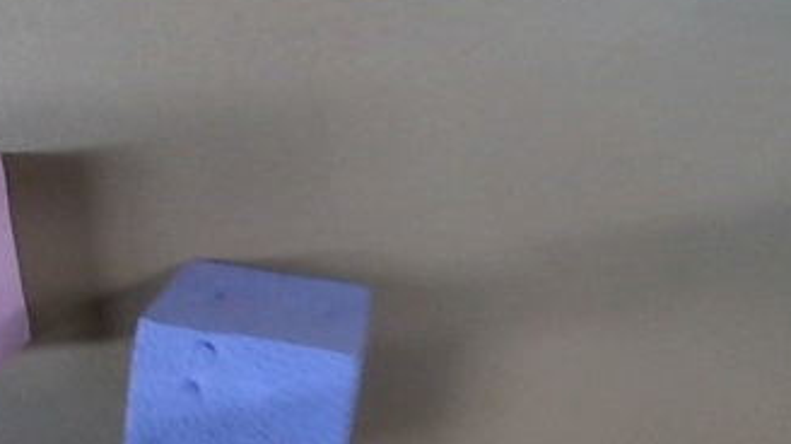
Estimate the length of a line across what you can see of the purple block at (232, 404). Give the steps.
Physical span ≈ 5.6 cm
Endpoints: (130, 388), (353, 425)
Apparent span = sqrt((353 - 130)^2 + (425 - 388)^2) = 226 px
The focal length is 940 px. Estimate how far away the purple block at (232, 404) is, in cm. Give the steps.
Distance = focal length * physical span / apparent span = 940 * 5.6 / 226 = 23.3 cm
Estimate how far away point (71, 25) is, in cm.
28.5
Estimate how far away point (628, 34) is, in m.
0.278
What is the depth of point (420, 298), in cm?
29.8
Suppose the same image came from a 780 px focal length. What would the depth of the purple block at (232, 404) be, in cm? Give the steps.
Distance = focal length * physical span / apparent span = 780 * 5.6 / 226 = 19.3 cm
